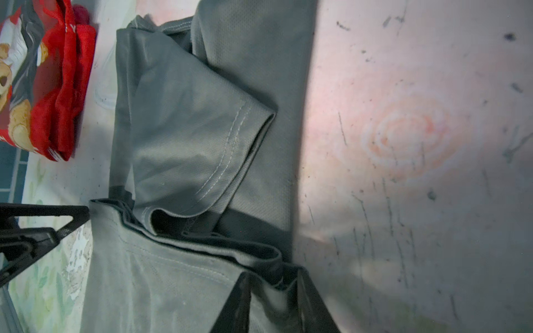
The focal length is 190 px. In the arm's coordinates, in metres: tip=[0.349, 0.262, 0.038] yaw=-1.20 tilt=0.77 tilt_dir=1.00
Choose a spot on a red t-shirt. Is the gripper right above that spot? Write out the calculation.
Red t-shirt: pixel (66, 86)
Spot straight below the gripper: (268, 279)
Gap right in the image ≈ -0.315 m
Gap up in the image ≈ 0.185 m
Image right, in the arm's axes = (cos(yaw), sin(yaw)) = (cos(-1.20), sin(-1.20)) = (0.362, -0.932)
Image up, in the arm's axes = (-sin(yaw), cos(yaw)) = (0.932, 0.362)
Move = gap right * image right + gap up * image up = -0.315 * (0.362, -0.932) + 0.185 * (0.932, 0.362) = (0.058, 0.361) m
Target = tip + move = (0.349, 0.262) + (0.058, 0.361) = (0.407, 0.623) m
Distance to move = sqrt(0.058^2 + 0.361^2) = 0.366 m
Lined up (within 0.02 m)? 0.366 >= 0.02, so no
